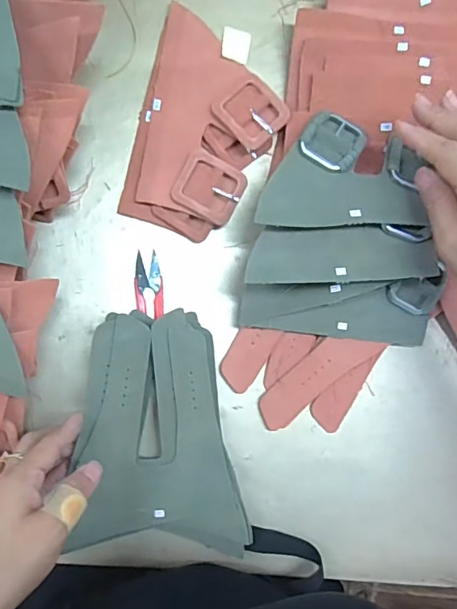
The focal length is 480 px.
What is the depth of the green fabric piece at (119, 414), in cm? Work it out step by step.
Opposite edges: (180, 308), (180, 537)
Real size ≈ 18.3 cm
Size in the image = 537 - 308 = 229 px
Depth = focal length * real size / size in the image = 480 * 18.3 / 229 = 38.4 cm
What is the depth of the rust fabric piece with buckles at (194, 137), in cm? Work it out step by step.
Opposite edges: (197, 16), (140, 220)
Real size ≈ 17.2 cm
Size in the image = sqrt((197 - 140)^2 + (220 - 16)^2) = 212 px
Depth = focal length * real size / size in the image = 480 * 17.2 / 212 = 38.9 cm
